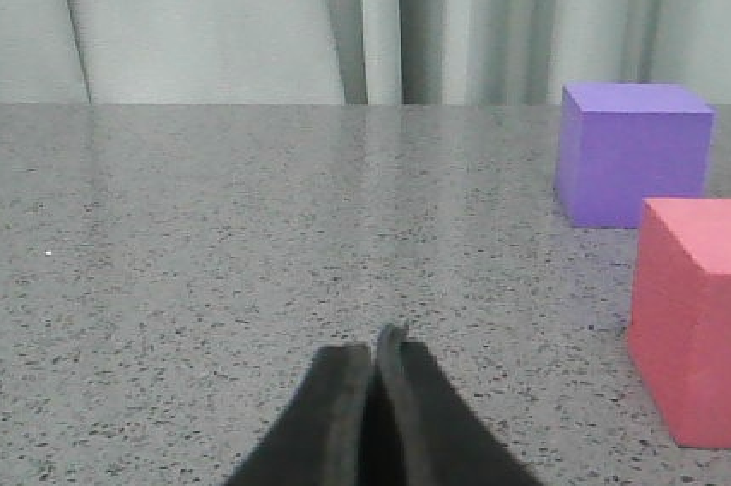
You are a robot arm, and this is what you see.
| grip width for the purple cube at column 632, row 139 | 7.2 cm |
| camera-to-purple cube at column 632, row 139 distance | 39.8 cm |
